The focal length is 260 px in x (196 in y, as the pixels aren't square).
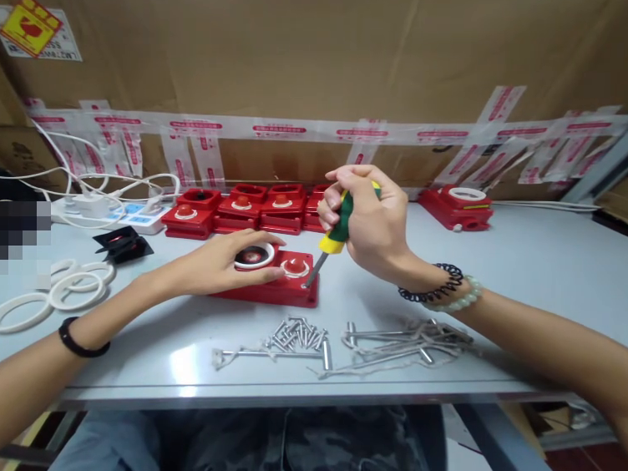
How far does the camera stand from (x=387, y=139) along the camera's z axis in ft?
1.391

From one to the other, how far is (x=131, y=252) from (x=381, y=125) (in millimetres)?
453

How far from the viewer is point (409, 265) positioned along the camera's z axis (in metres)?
0.214

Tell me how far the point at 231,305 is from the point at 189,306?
1.85 inches

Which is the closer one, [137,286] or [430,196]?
[137,286]

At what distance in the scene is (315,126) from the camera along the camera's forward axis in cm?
38.9

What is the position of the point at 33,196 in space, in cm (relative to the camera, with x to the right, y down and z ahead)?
(-50.9, -9.0, 40.7)

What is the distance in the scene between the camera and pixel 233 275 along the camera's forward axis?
25.4 cm

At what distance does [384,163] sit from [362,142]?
3.19 inches

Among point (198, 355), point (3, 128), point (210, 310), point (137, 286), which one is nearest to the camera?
point (137, 286)

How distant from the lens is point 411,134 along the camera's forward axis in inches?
16.68

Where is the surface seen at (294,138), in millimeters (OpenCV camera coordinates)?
(-31, -206, 401)

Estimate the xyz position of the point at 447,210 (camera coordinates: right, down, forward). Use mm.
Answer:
(228, -60, 491)

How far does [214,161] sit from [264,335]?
364 millimetres

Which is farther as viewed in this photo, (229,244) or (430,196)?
(430,196)

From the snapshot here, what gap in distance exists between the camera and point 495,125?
43.3cm

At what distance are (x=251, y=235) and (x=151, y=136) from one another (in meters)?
0.308

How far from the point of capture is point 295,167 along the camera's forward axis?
1.506 feet

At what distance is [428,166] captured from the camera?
51.2 cm

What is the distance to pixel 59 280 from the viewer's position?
0.288m

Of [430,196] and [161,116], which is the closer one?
[161,116]

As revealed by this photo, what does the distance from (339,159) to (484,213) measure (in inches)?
10.72

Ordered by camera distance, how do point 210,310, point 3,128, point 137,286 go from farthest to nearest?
point 3,128 → point 210,310 → point 137,286
